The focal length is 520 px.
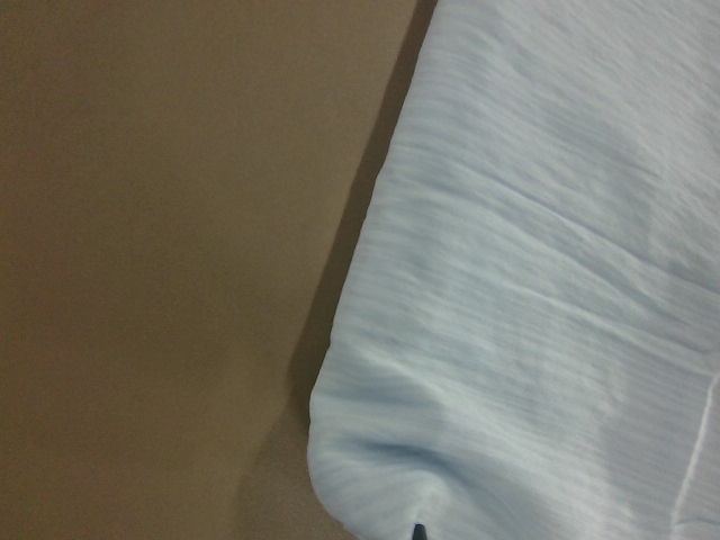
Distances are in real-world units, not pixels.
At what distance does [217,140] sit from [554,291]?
0.128 metres

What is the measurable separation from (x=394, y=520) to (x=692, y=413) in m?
0.134

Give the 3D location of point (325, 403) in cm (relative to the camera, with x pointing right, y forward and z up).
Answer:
(-1.1, 16.0, -4.0)

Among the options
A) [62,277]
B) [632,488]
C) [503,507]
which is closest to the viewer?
[62,277]

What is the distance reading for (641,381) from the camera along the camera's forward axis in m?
0.201

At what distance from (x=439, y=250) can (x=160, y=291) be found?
9.0 cm

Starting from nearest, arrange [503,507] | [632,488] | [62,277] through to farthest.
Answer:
1. [62,277]
2. [503,507]
3. [632,488]

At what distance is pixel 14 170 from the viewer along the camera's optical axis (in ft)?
0.500

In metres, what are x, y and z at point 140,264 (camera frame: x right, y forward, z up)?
(-0.067, 0.160, 0.003)

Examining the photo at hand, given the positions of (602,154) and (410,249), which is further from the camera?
(602,154)

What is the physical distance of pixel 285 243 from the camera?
0.171 meters

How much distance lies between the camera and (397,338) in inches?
6.56

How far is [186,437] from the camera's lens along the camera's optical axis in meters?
0.161

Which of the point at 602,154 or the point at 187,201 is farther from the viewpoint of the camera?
the point at 602,154

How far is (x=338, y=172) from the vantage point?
17.6cm

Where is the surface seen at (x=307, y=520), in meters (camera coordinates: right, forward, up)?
(-0.017, 0.172, -0.081)

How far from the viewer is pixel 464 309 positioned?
0.176 metres

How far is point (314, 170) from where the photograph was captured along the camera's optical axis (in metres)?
0.174

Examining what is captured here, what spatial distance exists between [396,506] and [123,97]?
14.9cm

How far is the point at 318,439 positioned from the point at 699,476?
15.9 centimetres

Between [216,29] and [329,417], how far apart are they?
127 mm

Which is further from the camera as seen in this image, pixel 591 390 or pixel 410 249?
pixel 591 390

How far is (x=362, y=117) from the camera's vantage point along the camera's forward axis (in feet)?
0.583
